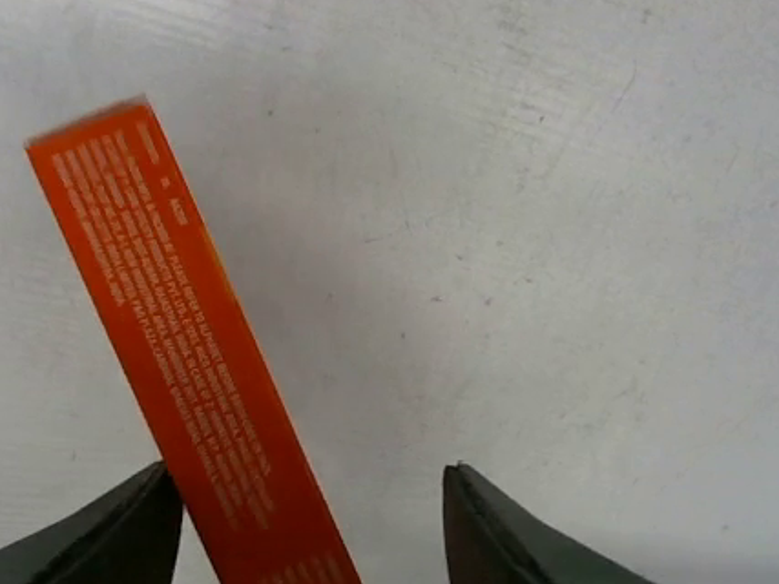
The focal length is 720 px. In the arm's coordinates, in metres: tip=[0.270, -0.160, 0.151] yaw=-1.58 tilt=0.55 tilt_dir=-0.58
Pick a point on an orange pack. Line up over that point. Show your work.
Orange pack: at (106, 168)
Where the gripper would land: (315, 474)
Offset right in the image ≈ -0.034 m
Offset up in the image ≈ 0.060 m
Image right, in the arm's axes = (cos(yaw), sin(yaw)) = (cos(-1.58), sin(-1.58)) = (-0.009, -1.000)
Image up, in the arm's axes = (-sin(yaw), cos(yaw)) = (1.000, -0.009)
Move = offset right × image right + offset up × image up = -0.034 × (-0.009, -1.000) + 0.060 × (1.000, -0.009) = (0.060, 0.033) m
New position = tip + move = (0.270, -0.160) + (0.060, 0.033) = (0.330, -0.127) m
Distance to move = √(0.060² + 0.033²) = 0.068 m
Lined up before the move (within 0.02 m)? 0.068 ≥ 0.02, so no
